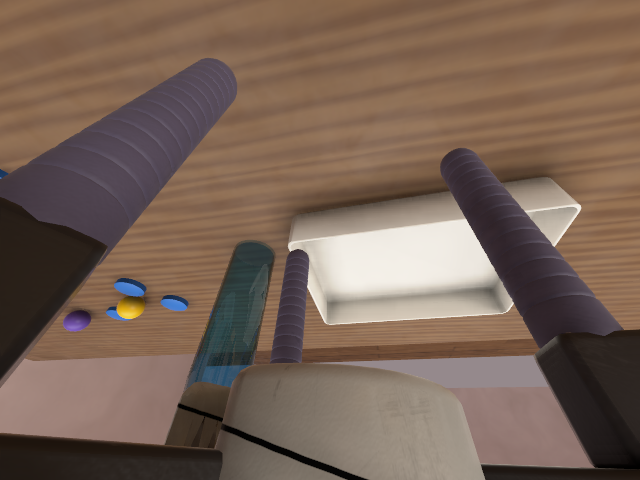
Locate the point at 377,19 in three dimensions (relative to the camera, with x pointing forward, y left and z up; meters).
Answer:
(0.154, -0.037, 0.140)

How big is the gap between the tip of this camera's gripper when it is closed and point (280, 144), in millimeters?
103

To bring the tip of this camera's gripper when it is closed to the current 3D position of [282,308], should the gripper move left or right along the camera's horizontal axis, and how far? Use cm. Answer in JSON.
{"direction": "left", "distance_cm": 2.6}

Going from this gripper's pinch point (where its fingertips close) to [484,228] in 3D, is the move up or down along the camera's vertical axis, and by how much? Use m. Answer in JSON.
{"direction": "down", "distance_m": 0.030}

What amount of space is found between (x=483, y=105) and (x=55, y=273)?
25.0 centimetres

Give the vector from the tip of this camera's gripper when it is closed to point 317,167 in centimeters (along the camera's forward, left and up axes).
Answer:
(9.5, 0.6, 3.6)

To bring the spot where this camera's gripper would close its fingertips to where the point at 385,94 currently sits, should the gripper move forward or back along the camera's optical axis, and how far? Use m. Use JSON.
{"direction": "forward", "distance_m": 0.048}

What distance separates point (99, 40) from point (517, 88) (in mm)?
299

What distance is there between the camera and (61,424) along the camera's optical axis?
1.38m

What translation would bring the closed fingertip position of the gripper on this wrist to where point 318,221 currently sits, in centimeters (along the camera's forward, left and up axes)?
(11.8, 0.5, -1.4)

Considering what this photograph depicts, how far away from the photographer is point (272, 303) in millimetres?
433

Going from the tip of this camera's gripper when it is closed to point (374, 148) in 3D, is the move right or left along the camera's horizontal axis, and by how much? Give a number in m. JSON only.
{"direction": "right", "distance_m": 0.045}

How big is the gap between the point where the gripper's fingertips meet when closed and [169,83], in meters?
0.08

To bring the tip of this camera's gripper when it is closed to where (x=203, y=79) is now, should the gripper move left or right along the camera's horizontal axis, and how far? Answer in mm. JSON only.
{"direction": "left", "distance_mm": 41}

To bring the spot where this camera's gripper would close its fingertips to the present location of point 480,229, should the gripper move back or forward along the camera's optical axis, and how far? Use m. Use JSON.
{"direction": "back", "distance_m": 0.049}

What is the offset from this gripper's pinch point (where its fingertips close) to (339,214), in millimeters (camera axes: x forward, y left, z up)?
(119, -17, -7)

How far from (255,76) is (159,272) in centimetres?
32.7

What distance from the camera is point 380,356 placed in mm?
2848

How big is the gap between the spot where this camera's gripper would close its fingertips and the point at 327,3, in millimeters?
113

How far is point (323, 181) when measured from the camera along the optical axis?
9.58 inches
